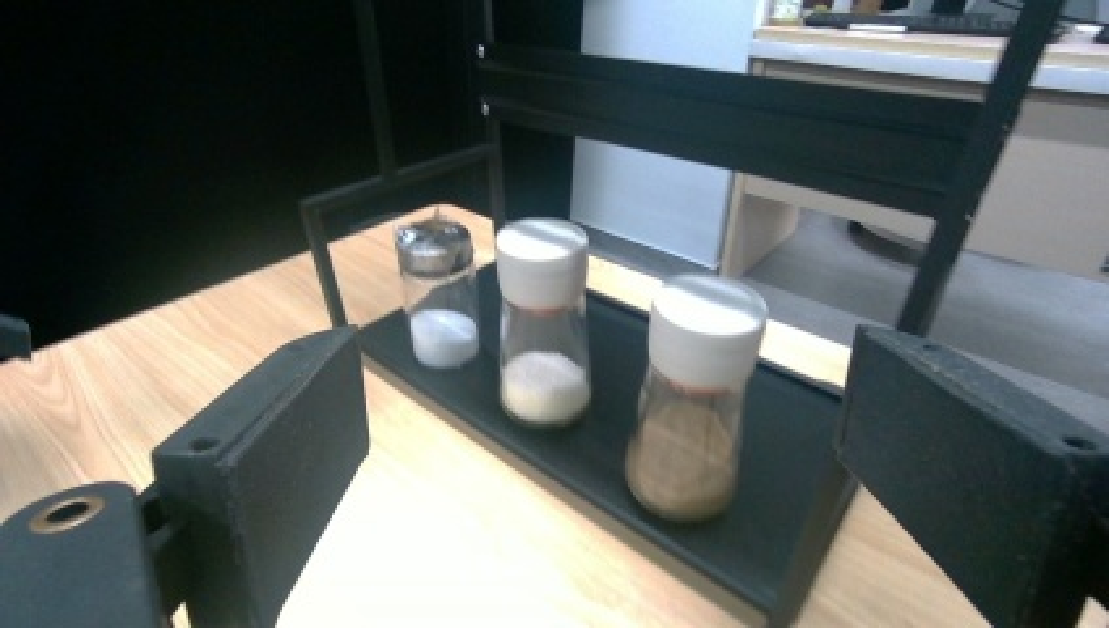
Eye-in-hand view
Q: In a depth map from this camera where larger values mean farther, would the metal-capped shaker have a smaller value than the brown-spice jar?
A: no
Q: Sliding the metal-capped shaker away from the brown-spice jar? Push it left or right, as the camera sees it?
A: left
Q: For a viewer looking at a mirror reflection of this photo, which item sits on the right-hand side, the brown-spice jar or the metal-capped shaker?
A: the metal-capped shaker
Q: Which direction should the brown-spice jar be pushed, away from the camera or toward the camera, so it ends up the same distance from the lens as the metal-capped shaker?
A: away from the camera
Q: If you slide a card upward over the picture from the bottom, which of the brown-spice jar or the metal-capped shaker disappears sooner?
A: the brown-spice jar
